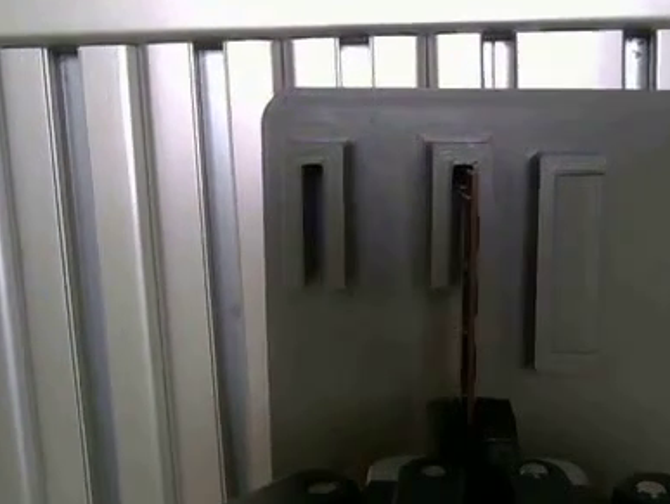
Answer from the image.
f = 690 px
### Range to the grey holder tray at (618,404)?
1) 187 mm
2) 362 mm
1) 187 mm

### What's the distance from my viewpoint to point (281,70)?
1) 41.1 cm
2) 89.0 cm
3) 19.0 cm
3) 19.0 cm

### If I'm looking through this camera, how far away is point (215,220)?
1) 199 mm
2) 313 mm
1) 199 mm

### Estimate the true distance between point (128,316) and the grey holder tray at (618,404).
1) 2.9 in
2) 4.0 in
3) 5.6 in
3) 5.6 in

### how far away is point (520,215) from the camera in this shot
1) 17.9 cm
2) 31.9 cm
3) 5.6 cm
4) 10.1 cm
1) 17.9 cm

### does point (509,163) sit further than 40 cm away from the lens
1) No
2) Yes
1) No

